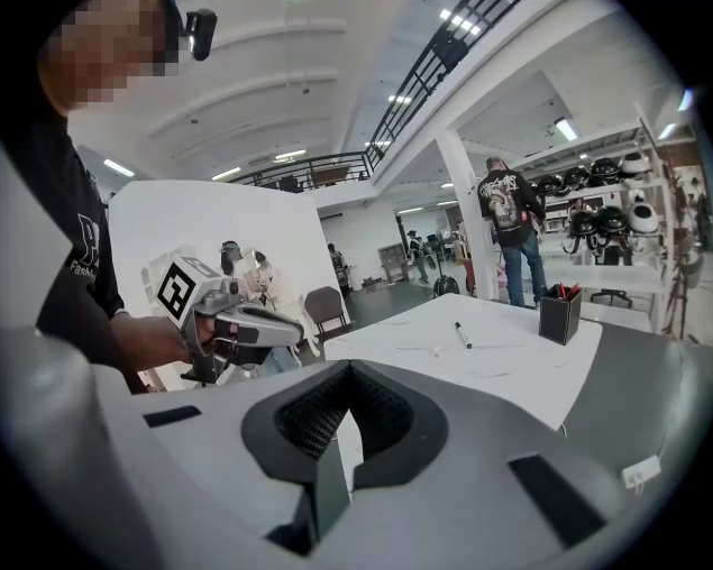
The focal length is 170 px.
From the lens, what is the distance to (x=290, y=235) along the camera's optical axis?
2237 millimetres

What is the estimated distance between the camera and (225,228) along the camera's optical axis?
6.341 ft

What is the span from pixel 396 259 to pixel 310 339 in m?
3.46

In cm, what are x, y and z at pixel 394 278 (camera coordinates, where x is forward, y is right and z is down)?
(477.9, 109.2, -17.5)

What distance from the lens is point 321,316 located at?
2.00 m

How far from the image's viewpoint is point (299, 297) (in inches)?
89.28

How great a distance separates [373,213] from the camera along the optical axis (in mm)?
4599

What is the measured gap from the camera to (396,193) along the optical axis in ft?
13.61

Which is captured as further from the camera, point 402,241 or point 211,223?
point 402,241

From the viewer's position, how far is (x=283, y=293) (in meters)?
2.24

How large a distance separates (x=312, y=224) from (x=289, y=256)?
1.868 ft

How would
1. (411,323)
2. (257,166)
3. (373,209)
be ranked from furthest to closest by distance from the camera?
1. (257,166)
2. (373,209)
3. (411,323)

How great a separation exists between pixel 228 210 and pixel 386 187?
10.727ft

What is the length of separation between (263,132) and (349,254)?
5.41m

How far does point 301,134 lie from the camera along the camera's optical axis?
16.157 ft

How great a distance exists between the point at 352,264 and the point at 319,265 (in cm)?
236.1

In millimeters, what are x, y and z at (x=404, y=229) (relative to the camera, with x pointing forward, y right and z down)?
(4683, 1406, -1610)

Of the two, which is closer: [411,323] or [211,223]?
[411,323]

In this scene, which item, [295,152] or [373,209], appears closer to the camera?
[373,209]

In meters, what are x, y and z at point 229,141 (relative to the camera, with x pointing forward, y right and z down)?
(3.886, -4.380, -4.936)

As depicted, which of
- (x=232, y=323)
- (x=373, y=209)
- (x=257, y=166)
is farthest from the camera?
(x=257, y=166)

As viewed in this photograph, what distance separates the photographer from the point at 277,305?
2220mm

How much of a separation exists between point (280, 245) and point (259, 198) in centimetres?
76.6
